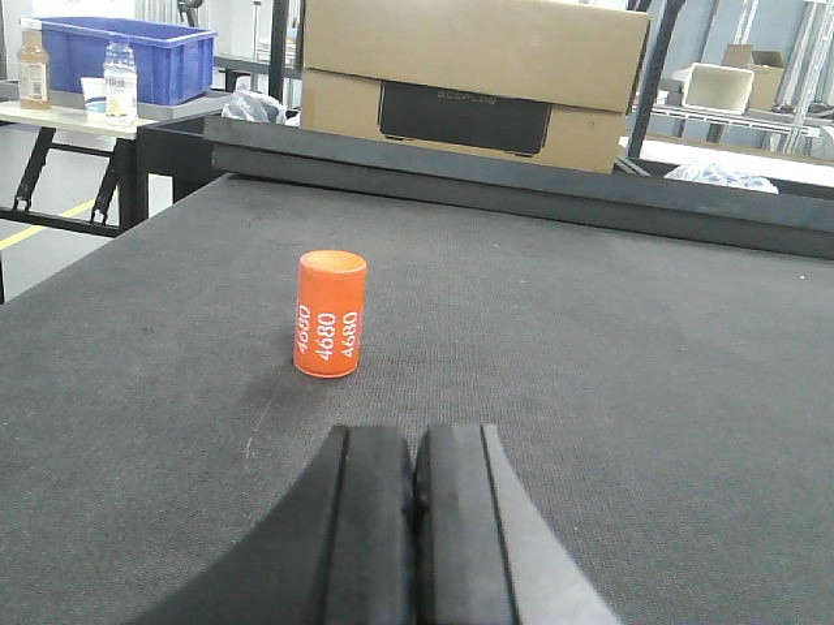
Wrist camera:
Tip to tip, the orange cylinder at pixel (331, 274) measures about nine centimetres.
The width across the orange cylinder at pixel (331, 274) works out to four centimetres.
The orange cylinder at pixel (331, 274) has a depth from the camera of forty-one centimetres.
